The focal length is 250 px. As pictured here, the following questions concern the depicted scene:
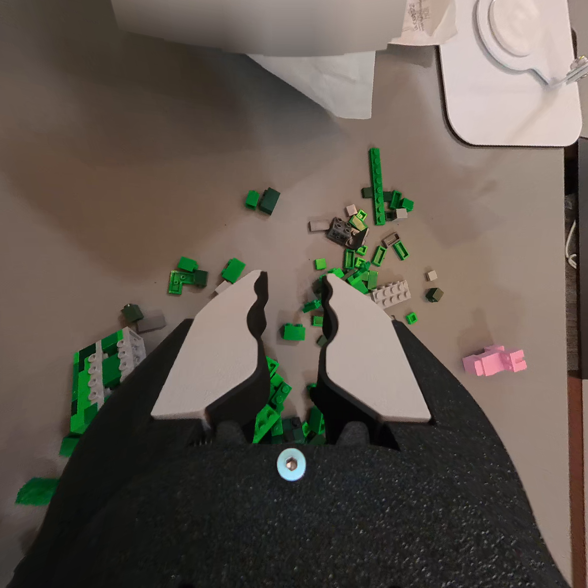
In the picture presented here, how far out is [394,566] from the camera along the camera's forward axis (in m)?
0.04

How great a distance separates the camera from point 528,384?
23.9cm

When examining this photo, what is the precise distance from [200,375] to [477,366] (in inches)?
9.28

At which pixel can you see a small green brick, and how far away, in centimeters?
(292,332), 18.3 centimeters

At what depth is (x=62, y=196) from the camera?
161 millimetres

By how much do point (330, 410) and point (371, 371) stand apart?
0.056ft

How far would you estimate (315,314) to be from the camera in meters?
0.20

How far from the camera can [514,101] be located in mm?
243

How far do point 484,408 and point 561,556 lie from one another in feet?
0.56

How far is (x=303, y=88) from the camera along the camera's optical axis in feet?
0.50

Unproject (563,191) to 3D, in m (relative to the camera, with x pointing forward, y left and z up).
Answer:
(0.258, -0.282, 0.107)

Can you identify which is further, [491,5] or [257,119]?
[491,5]

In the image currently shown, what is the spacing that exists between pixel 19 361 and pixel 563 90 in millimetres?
527

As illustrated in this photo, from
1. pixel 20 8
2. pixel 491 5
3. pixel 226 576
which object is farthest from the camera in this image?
pixel 491 5

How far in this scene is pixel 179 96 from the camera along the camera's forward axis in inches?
7.04

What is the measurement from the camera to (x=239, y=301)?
102mm

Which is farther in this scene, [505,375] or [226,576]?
[505,375]

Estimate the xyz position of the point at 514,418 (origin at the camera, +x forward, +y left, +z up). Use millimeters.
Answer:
(234, -209, -118)
